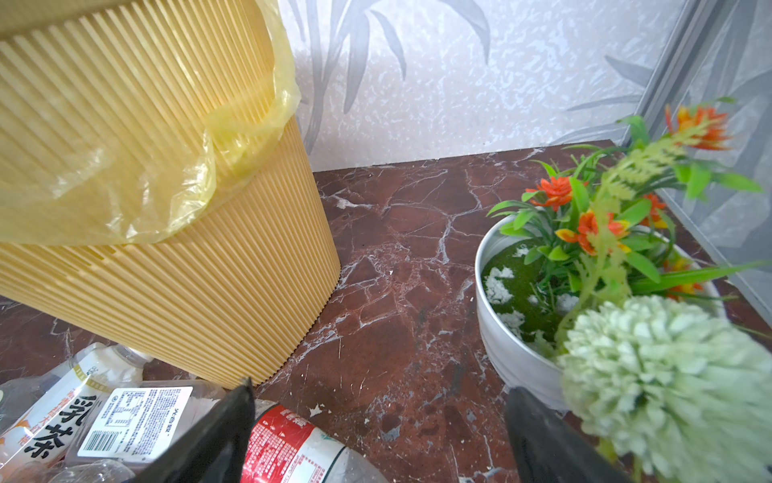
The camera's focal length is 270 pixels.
From the camera's view, relative to the bottle located at x=293, y=453, the potted plant located at x=540, y=282 is on the right.
The bottle located at x=293, y=453, when compared with the yellow bin located at x=151, y=141 in the photo, sits on the right.
Vertical direction in the photo, the yellow bin located at x=151, y=141 to the bottle located at x=293, y=453: down.
The way the potted plant located at x=540, y=282 must go, vertically in the frame, to land at the yellow bin located at x=151, y=141 is up.
versus the potted plant located at x=540, y=282, the yellow bin located at x=151, y=141 in camera depth: closer
